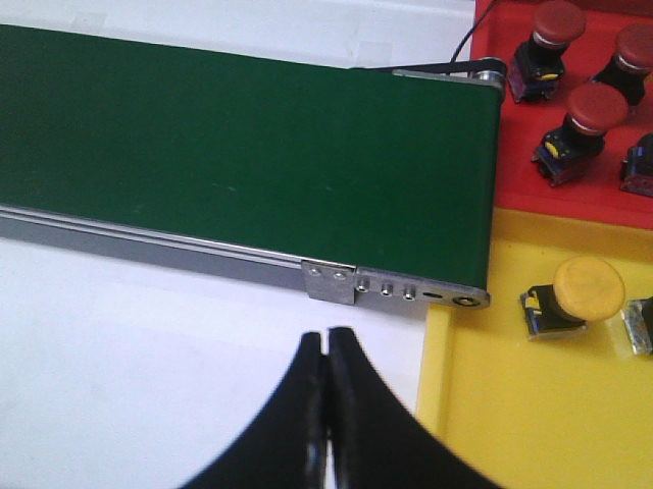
Operator: please estimate depth for the point at (375,139)
Robot: About 33.8 centimeters.
Operator: please estimate depth for the point at (417,121)
Robot: About 34.2 centimeters.
Operator: please estimate depth for the point at (341,50)
Robot: About 46.3 centimeters.
